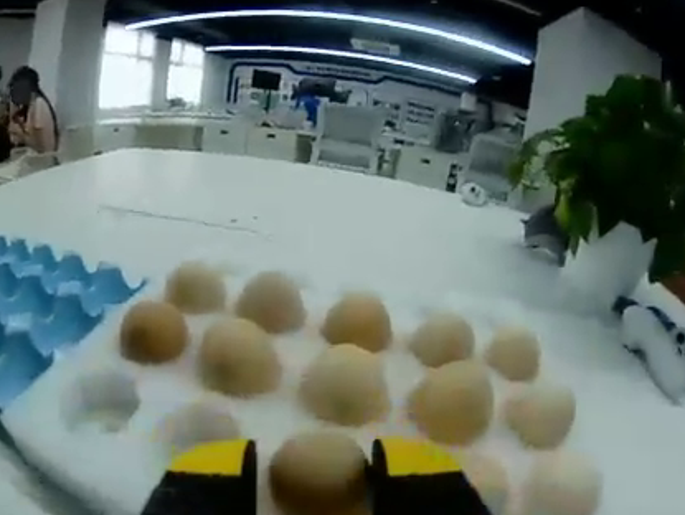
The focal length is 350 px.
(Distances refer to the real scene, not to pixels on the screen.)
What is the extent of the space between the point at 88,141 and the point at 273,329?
146.77 inches

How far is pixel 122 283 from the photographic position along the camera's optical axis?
0.718 feet

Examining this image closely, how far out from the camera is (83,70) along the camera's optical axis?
285.6cm

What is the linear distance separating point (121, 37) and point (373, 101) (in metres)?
4.60

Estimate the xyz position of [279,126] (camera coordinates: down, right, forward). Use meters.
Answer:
(-1.022, -0.469, 2.516)

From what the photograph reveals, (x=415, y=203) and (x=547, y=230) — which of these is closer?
(x=547, y=230)

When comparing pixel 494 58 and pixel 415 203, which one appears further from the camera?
pixel 494 58

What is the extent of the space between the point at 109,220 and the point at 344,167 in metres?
2.21

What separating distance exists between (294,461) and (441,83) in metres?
6.76

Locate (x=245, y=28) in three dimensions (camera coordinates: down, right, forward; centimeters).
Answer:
(-417.8, -164.8, 509.0)

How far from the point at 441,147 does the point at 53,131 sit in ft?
10.21

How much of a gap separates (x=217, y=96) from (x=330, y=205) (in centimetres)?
649.2

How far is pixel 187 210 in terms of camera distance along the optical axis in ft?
1.50

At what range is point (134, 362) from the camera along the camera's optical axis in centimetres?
14.2

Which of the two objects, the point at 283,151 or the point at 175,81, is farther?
the point at 175,81

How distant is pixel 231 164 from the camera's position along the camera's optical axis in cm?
86.6

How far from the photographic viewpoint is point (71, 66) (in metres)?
2.64

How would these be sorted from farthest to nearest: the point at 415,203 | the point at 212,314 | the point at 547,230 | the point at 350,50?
the point at 350,50, the point at 415,203, the point at 547,230, the point at 212,314

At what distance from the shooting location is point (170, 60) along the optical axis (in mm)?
4930

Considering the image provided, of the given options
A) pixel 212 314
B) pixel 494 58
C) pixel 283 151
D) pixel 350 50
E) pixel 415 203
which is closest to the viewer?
pixel 212 314

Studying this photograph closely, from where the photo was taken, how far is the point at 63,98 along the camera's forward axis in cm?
269.6

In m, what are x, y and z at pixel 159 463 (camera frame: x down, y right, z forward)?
(0.076, -0.067, 0.099)

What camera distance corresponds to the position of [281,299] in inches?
7.62
